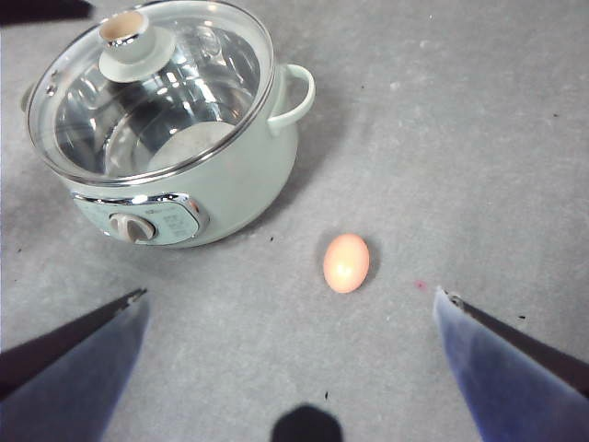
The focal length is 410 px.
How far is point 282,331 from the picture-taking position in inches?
15.52

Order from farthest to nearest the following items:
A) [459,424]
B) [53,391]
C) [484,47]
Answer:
[484,47] > [459,424] > [53,391]

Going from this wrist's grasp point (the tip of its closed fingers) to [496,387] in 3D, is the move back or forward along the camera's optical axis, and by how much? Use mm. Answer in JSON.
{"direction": "back", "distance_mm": 31}

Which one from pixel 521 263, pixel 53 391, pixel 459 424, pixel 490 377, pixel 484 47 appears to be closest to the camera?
pixel 53 391

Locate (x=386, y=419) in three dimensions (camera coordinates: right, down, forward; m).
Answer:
(0.070, 0.166, 0.346)

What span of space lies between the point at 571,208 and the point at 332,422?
30.6 centimetres

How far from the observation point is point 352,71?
54.7 cm

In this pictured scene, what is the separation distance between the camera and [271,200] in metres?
0.43

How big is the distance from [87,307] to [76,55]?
258 mm

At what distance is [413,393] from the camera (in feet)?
1.16

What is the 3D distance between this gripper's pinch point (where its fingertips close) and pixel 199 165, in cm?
23.3

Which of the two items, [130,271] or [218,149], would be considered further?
[130,271]

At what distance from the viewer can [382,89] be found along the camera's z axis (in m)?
0.52

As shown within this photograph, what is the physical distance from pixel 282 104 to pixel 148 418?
0.31 m

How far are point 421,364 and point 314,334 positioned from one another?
0.10 m

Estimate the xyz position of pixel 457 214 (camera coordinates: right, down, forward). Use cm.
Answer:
(16.0, -0.6, 42.6)

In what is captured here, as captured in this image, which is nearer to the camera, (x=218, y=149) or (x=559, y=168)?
(x=218, y=149)

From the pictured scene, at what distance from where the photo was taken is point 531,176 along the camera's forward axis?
43.3 cm

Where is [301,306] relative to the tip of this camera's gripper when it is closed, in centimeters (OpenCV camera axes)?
(0.0, 5.9, 27.0)

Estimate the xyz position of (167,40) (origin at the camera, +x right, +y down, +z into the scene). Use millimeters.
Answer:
(-119, -157, 367)

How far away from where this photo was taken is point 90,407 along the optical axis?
0.10m

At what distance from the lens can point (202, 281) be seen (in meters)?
0.43

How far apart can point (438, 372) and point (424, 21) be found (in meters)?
0.46

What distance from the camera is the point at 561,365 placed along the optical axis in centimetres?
8.9

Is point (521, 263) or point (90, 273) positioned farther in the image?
point (90, 273)

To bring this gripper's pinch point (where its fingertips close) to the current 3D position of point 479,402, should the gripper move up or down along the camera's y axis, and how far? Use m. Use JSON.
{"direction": "down", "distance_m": 0.023}

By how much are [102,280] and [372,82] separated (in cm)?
39.8
